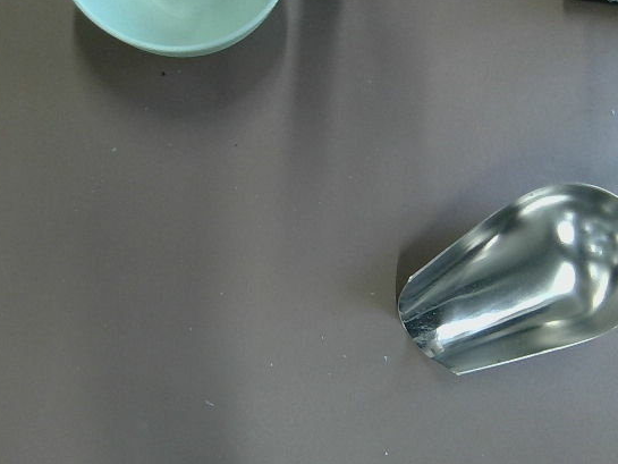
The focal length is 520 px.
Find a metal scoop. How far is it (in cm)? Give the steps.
Position in the image: (552, 271)
Edge pixels: (512, 203), (551, 350)
Size in pixels = √((551 - 512)² + (350 - 203)²) = 152 px
True size ≈ 9.7 cm
Depth = focal length × true size / size in pixels = 520 × 9.7 / 152 = 33.2 cm
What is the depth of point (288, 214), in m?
0.344
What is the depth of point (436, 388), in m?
0.348
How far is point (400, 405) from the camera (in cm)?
34.7
